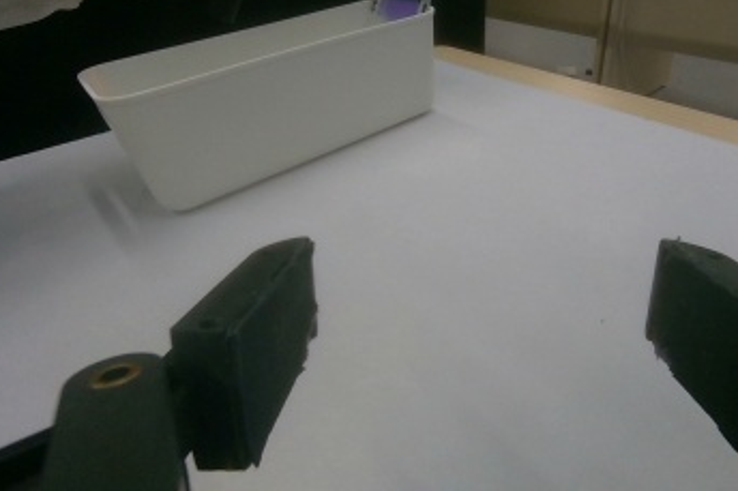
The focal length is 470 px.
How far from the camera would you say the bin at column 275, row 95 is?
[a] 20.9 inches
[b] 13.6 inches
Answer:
b
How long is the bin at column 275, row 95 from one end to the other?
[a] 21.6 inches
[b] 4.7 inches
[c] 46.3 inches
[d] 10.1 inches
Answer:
d
